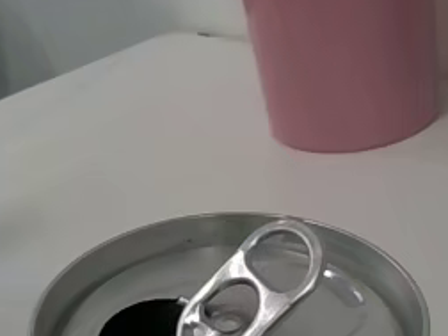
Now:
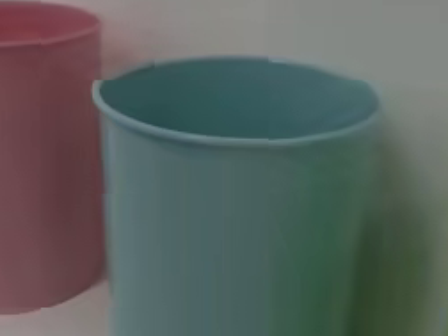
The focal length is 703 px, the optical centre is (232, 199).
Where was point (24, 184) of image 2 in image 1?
[370, 6]
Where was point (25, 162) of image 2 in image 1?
out of view
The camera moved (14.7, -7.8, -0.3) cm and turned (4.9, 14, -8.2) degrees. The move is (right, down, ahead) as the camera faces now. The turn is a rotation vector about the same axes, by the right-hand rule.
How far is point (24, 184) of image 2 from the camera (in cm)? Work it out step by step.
In image 1: (370, 6)
Lens distortion: small
With the camera's turn undone = (370, 6) rotated by (-4.9, -14, 8.2) degrees = (217, 81)
Shift in x = 217 - 24 = 193 px
Pixels from centre = 217 - 232 = -15 px
Depth = (focal length * move right - pixels from centre * move ahead) / shift = (703 * 14.7 - (-15) * (-0.3)) / 193 = (10334.1 - 4.5) / 193 = 10329.6 / 193 = 53.5 cm
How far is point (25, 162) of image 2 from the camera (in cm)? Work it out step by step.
In image 1: out of view, so can't triangulate
Depth by eye ≈ 52.4 cm
